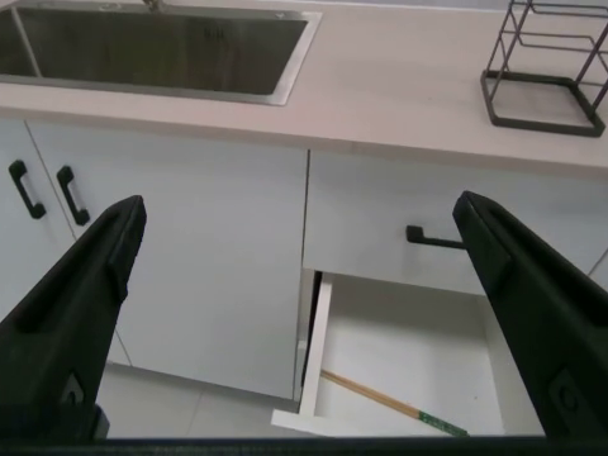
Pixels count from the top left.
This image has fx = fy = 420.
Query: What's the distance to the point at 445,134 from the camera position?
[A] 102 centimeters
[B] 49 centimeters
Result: [B] 49 centimeters
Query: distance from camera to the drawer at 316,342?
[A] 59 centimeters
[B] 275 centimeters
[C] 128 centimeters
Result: [A] 59 centimeters
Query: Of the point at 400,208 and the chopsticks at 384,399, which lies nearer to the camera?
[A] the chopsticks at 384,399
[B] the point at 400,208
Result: [B] the point at 400,208
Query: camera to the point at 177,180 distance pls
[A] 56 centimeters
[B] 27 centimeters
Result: [A] 56 centimeters
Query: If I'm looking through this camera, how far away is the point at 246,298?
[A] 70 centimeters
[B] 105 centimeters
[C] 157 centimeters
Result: [A] 70 centimeters
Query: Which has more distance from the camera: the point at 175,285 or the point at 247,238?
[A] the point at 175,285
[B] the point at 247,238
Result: [A] the point at 175,285
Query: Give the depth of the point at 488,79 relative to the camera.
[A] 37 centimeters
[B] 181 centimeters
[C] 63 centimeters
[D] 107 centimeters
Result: [C] 63 centimeters
